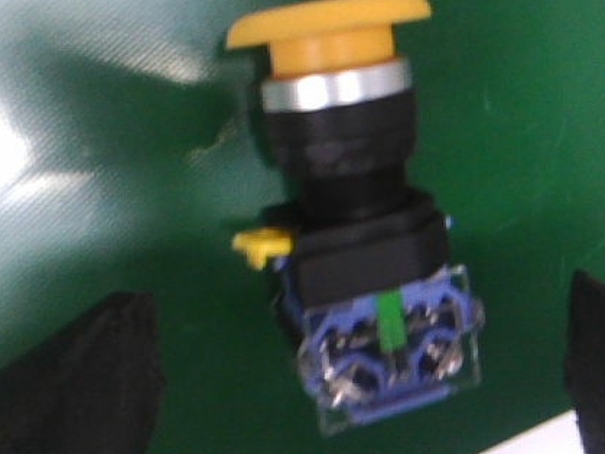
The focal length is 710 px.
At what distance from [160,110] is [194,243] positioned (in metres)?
0.028

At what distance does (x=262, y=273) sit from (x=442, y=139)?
1.94 inches

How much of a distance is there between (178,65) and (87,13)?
19 mm

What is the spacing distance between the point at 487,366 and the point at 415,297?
5.3cm

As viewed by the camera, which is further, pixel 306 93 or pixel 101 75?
pixel 101 75

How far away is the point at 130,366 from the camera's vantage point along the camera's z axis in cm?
10.7

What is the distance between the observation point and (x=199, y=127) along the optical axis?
0.146 metres

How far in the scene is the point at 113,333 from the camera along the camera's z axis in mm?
101

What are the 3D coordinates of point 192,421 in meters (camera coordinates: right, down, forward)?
(-0.023, 0.041, 0.158)

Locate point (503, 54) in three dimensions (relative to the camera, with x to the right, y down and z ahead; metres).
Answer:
(0.045, -0.039, 0.154)

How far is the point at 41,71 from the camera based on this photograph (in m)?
0.139

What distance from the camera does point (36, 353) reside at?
91mm

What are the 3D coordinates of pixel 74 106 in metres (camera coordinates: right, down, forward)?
(-0.044, -0.024, 0.141)

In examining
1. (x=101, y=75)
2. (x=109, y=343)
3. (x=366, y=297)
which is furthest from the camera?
(x=101, y=75)

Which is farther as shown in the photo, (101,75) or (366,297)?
(101,75)

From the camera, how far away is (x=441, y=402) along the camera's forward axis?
6.61 inches

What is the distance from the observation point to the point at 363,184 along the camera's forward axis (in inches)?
4.63

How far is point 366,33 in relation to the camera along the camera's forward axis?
113 millimetres

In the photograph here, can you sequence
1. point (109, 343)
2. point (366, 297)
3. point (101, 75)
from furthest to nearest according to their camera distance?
point (101, 75), point (366, 297), point (109, 343)

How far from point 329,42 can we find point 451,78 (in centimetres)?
4.9

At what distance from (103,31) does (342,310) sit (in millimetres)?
72

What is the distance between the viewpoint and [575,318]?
0.377 feet

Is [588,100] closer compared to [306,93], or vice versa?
[306,93]
